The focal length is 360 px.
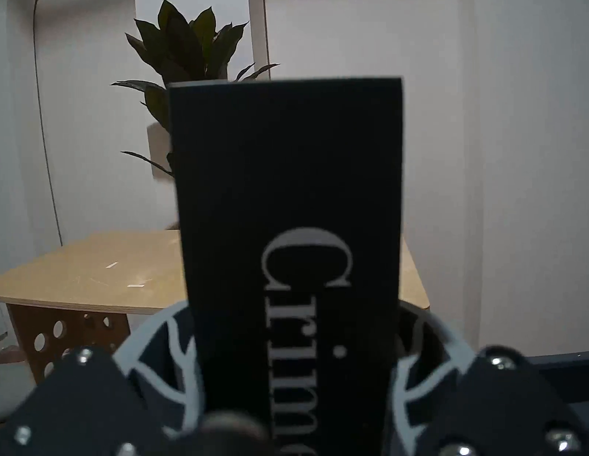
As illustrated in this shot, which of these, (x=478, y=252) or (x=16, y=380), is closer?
(x=478, y=252)

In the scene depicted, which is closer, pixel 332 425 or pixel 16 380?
pixel 332 425

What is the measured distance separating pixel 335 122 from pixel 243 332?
5.3 centimetres

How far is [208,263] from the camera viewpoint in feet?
0.268

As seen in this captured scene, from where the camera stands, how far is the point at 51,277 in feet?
3.185

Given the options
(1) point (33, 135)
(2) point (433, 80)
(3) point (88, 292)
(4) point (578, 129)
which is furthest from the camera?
(1) point (33, 135)

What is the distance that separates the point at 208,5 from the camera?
1230mm

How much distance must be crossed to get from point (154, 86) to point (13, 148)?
41.05 inches

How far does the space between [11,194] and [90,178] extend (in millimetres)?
422

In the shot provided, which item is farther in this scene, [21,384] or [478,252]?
[21,384]

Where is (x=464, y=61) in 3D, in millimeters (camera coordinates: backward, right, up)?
(-1237, 645, 620)

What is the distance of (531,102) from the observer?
1099 millimetres

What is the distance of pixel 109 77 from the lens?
1583 millimetres

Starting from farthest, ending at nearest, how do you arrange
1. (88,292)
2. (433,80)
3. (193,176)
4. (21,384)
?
(21,384)
(433,80)
(88,292)
(193,176)

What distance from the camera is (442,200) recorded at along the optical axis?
1424 millimetres

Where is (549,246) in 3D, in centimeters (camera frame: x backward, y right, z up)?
(-120.9, 92.2, -8.0)

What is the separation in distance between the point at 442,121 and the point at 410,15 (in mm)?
434

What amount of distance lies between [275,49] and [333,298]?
1.527 m

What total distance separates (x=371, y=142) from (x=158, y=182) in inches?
59.95

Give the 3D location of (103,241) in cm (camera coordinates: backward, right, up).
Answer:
(-128.3, -69.8, -5.8)

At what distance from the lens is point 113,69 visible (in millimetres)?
1565

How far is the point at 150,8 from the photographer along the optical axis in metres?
1.280

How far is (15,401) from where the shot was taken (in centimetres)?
135.5
